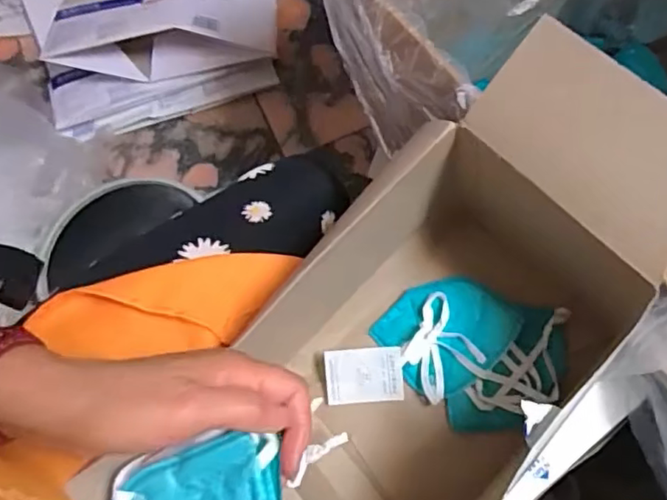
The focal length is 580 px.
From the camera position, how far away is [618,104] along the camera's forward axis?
0.361 m

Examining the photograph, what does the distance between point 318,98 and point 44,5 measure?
58.2 cm

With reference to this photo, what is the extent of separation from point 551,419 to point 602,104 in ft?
0.697

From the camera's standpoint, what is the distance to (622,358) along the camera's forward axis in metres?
0.470

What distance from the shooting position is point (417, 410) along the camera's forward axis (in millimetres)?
529

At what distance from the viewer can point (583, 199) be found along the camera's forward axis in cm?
37.6

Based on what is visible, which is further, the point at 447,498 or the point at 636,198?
the point at 447,498

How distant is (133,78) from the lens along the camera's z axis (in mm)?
1137

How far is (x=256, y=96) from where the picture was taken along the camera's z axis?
1.161 m

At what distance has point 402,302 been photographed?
1.836 feet

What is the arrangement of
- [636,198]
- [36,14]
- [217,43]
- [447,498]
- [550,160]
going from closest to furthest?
[636,198] → [550,160] → [447,498] → [217,43] → [36,14]

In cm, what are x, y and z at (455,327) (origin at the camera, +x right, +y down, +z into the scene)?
(11.6, 7.3, 53.4)

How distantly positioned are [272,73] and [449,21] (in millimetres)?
535

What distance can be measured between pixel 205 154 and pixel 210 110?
89mm

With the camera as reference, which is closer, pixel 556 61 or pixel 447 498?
pixel 556 61

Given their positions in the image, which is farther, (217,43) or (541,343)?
(217,43)

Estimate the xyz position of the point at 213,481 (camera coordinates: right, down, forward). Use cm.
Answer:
(-6.4, 12.8, 34.0)

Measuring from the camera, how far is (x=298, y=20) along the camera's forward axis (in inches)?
48.11

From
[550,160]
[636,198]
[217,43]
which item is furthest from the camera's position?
[217,43]

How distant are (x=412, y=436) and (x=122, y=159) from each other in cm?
84.6

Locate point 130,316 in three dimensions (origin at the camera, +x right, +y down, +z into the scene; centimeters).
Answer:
(-15.8, 5.2, 49.0)

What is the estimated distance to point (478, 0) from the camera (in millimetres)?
663

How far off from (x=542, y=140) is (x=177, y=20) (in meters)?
0.868
